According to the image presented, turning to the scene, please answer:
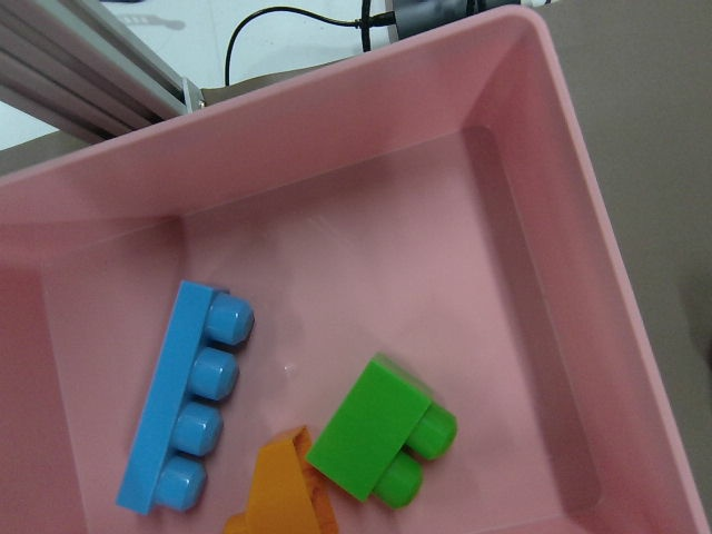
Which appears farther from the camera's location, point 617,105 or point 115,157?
point 617,105

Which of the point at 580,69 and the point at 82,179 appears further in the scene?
the point at 580,69

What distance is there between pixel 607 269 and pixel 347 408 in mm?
142

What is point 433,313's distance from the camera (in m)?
0.294

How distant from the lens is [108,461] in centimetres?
31.7

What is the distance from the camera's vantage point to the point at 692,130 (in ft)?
0.928

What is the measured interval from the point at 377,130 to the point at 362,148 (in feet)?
0.067

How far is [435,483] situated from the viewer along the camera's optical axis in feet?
0.940

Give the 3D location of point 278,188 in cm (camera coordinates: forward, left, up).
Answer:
(31.5, 4.8, 4.7)

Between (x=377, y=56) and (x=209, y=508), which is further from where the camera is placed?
(x=209, y=508)

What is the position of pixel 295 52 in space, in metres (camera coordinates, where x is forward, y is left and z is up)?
(0.437, 0.053, 0.181)

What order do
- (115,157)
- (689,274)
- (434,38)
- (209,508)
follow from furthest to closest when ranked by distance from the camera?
(209,508) > (689,274) > (115,157) > (434,38)

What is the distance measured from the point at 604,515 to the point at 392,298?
0.159m

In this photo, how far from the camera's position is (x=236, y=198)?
0.317 metres

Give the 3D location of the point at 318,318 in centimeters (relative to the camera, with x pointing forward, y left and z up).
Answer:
(30.4, 2.3, -3.2)

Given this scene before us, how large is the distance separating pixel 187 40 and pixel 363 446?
0.382m

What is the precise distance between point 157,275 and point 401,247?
0.153 meters

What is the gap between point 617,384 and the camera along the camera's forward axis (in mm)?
214

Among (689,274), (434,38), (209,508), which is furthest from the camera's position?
(209,508)

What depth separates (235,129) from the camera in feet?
0.765

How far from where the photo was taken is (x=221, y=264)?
31.6 cm

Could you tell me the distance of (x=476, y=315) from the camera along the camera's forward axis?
291 mm

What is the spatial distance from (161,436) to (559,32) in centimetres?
32.0
